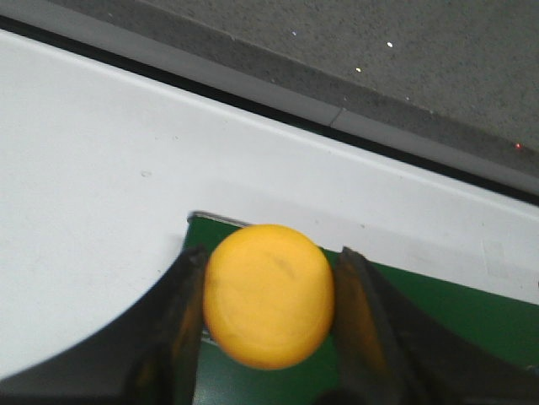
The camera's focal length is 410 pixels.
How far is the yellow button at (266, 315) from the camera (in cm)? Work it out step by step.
Actual span ≈ 4.0 cm
Endpoints: (262, 368), (275, 225)
Span in the image = √((275 - 262)² + (368 - 225)²) = 144 px
Depth = focal length × actual span / span in the image = 410 × 4.0 / 144 = 11.4 cm
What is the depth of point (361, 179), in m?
0.477
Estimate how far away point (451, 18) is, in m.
0.527
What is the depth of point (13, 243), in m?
0.331
